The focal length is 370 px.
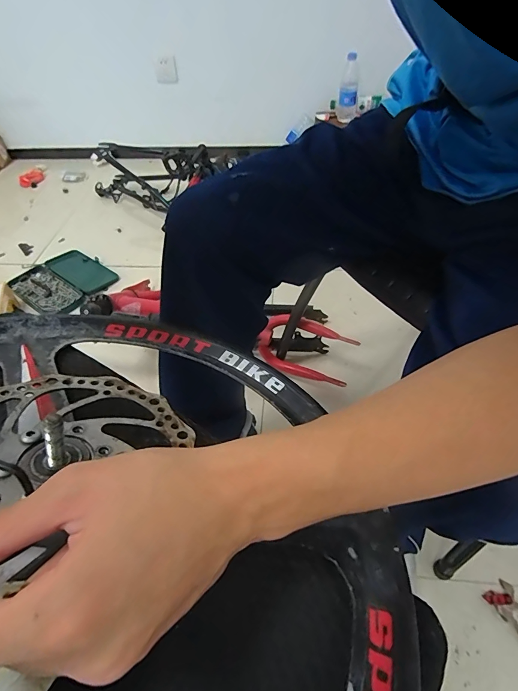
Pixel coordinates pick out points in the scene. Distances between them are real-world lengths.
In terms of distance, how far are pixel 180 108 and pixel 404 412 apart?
5.801ft

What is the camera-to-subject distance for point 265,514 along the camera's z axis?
6.69 inches

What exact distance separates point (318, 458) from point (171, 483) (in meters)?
0.067

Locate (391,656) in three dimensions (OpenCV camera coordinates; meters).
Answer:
(0.065, 0.152, 0.179)

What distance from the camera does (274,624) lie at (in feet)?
0.669

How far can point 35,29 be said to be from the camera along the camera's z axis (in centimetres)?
119.5

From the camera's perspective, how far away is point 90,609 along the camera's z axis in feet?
0.404

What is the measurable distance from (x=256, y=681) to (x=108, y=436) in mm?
153

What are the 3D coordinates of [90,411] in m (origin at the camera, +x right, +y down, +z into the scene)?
(-0.111, 0.043, 0.241)

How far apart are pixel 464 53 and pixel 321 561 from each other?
0.328 meters

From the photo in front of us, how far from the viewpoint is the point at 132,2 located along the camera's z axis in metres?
1.261

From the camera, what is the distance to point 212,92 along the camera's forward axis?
1.559 meters

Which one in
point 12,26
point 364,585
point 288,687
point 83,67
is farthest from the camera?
point 83,67

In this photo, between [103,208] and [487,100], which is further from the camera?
[103,208]

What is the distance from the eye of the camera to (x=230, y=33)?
143.9 centimetres

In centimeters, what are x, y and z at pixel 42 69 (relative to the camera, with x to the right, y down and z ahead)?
(-78.7, -100.3, 133.1)

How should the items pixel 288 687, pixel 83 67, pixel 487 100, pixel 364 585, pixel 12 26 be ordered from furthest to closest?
1. pixel 83 67
2. pixel 12 26
3. pixel 487 100
4. pixel 364 585
5. pixel 288 687

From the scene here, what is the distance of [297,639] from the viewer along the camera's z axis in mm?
199

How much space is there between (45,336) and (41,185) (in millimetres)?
1598

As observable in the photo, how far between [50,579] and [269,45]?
189.5 centimetres

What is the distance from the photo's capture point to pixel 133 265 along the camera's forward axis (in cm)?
122.0

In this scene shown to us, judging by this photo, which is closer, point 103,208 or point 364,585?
point 364,585
